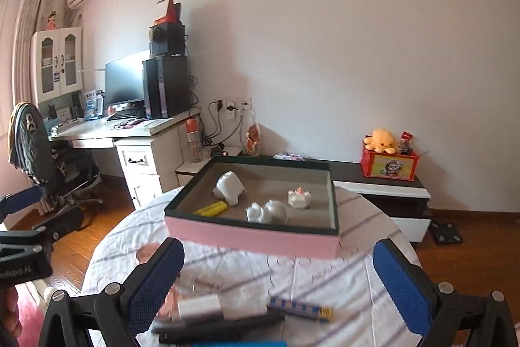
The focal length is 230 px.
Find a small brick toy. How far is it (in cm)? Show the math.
Location: (299, 198)
Edge pixels: (287, 198), (311, 198)
Apparent span = 311 - 287 = 24 px
Actual span ≈ 4.5 cm
Depth = focal length × actual span / apparent span = 230 × 4.5 / 24 = 43.1 cm
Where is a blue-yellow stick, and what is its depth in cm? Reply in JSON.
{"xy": [303, 308], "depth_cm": 23.3}
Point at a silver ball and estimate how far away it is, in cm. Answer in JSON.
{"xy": [277, 210], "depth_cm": 37.0}
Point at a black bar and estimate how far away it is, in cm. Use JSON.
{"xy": [219, 327], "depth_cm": 19.5}
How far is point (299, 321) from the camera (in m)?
0.233
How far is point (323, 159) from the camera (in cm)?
148.3
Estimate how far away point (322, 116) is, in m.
1.365
